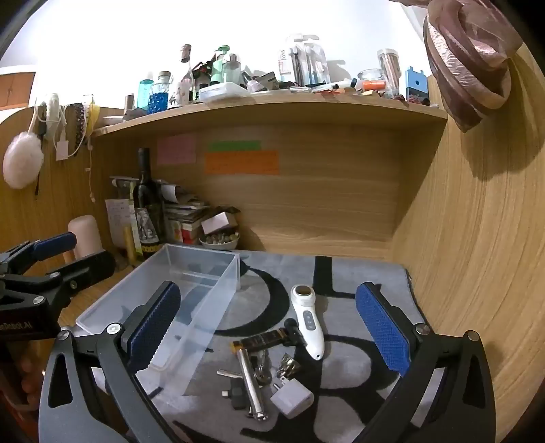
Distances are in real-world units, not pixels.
distance from the point at (187, 183) to the point at (117, 162)? A rough figure will do. -> Around 24 centimeters.
am i right that the point at (427, 257) is further from camera than the point at (136, 242)
(yes/no) -> No.
Can you tell if the point at (411, 299) is closer to the camera than the point at (187, 183)? (yes/no) -> Yes.
Could you check if the point at (117, 162) is closer to the camera than 100 centimeters? (yes/no) -> Yes.
Which has the lower depth value, the point at (158, 204) or the point at (304, 194)? -> The point at (158, 204).
Distance from the point at (136, 242) to the point at (427, 257)? A rough figure will do. -> Around 68 centimeters.
